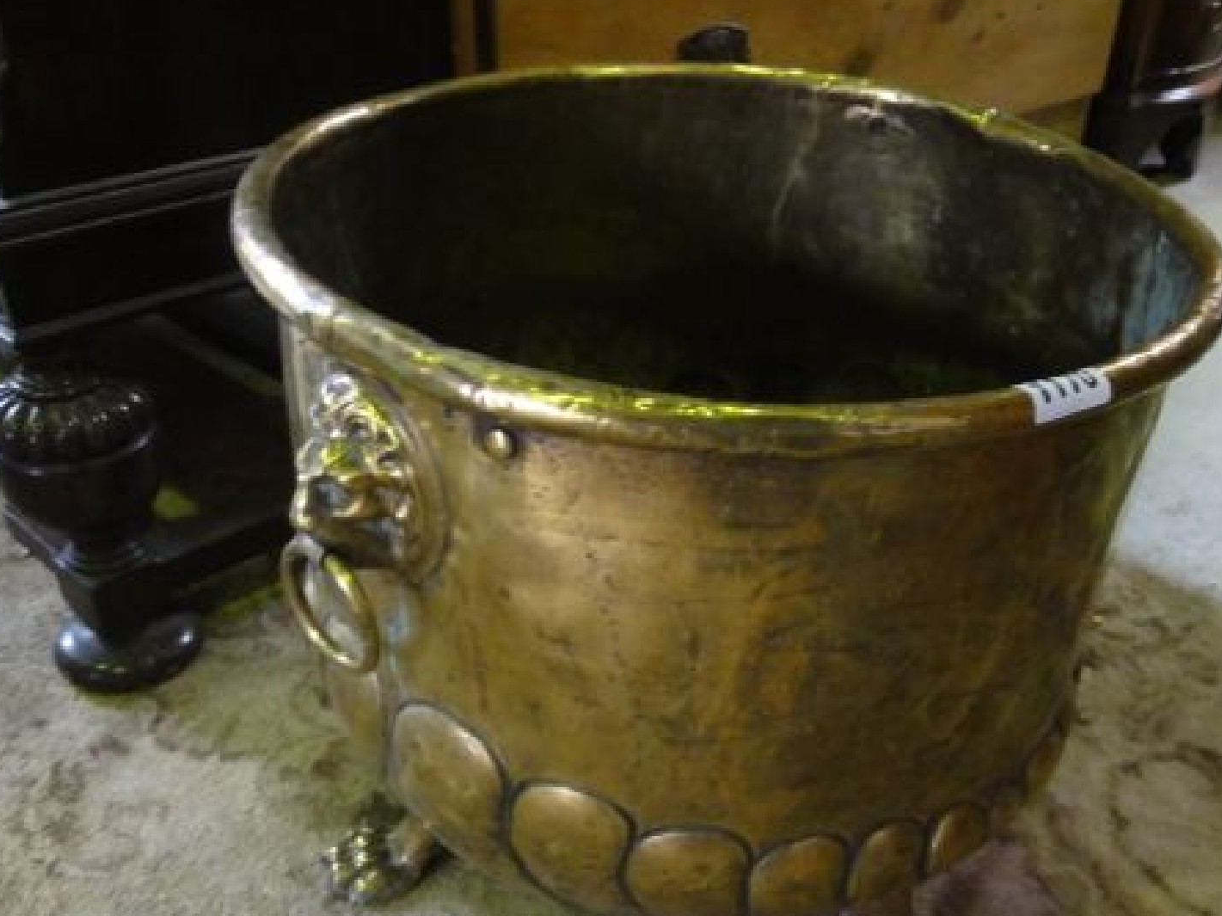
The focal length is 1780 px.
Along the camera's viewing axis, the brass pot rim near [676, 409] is 632 millimetres out.
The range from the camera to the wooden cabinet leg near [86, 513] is 1030 millimetres.
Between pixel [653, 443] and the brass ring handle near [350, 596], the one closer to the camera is pixel [653, 443].
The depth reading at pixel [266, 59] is 1035 millimetres.
